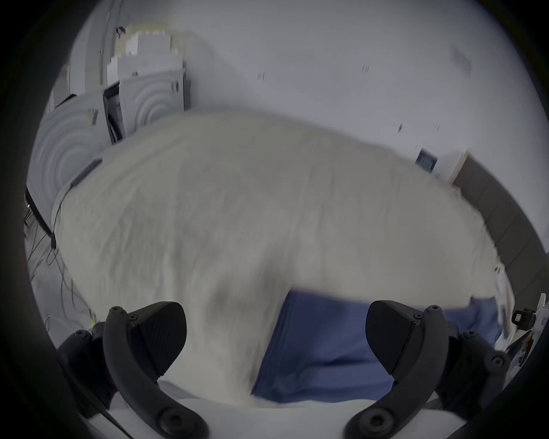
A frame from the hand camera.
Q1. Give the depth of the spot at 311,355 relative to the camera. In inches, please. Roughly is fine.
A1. 6 in.

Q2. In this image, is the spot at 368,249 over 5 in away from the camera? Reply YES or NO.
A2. YES.

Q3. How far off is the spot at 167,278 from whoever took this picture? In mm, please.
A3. 190 mm.

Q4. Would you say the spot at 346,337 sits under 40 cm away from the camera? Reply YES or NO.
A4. YES.

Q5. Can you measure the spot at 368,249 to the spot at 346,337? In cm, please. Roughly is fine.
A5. 17 cm.

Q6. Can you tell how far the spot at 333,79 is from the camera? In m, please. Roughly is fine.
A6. 0.74 m.

